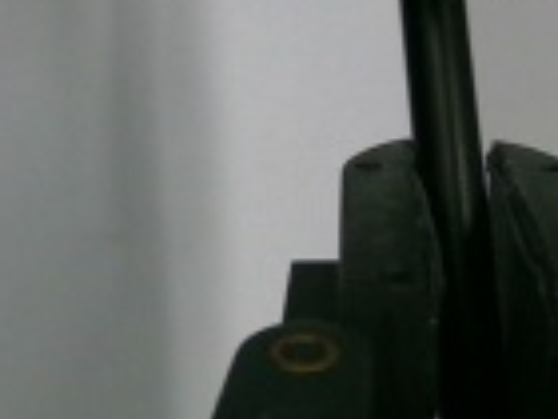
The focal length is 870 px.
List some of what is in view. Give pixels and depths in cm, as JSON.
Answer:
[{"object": "thin black pen", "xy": [436, 93], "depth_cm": 9.1}]

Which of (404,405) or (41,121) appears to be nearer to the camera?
(404,405)

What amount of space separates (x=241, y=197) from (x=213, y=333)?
0.091 feet

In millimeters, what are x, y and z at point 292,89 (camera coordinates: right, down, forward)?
(3, -26, 187)

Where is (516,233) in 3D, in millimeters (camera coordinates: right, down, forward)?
(23, 2, 82)

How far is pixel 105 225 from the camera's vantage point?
172 mm

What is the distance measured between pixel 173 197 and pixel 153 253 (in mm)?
12

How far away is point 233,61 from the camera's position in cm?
18.5

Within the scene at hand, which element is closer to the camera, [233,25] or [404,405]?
[404,405]

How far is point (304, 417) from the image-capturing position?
2.44 inches

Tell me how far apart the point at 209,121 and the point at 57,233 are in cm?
3.7

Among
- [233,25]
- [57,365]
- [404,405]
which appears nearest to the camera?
[404,405]

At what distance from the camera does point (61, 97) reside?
6.85 inches

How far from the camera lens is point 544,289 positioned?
7.3cm

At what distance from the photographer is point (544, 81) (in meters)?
0.205

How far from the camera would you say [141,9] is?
181 millimetres

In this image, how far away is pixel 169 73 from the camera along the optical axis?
18.1cm

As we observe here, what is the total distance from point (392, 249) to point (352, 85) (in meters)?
0.115
